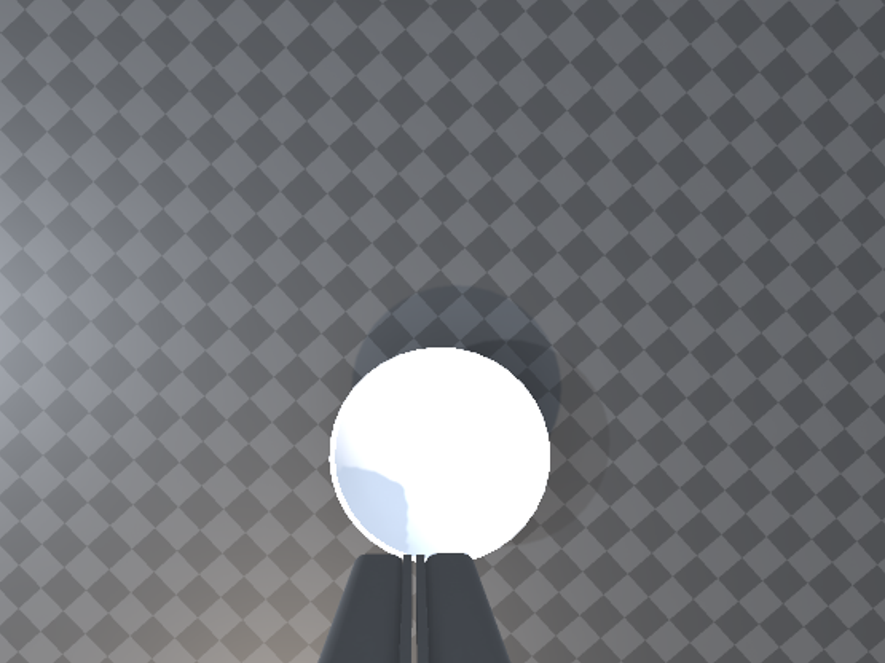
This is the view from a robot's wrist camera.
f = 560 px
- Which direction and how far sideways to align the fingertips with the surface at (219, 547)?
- 123 millimeters to the left
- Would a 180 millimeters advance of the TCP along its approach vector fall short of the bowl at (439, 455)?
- yes
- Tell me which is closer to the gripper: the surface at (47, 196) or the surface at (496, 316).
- the surface at (496, 316)
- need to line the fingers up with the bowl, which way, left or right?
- right
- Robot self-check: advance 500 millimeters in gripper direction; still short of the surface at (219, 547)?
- no
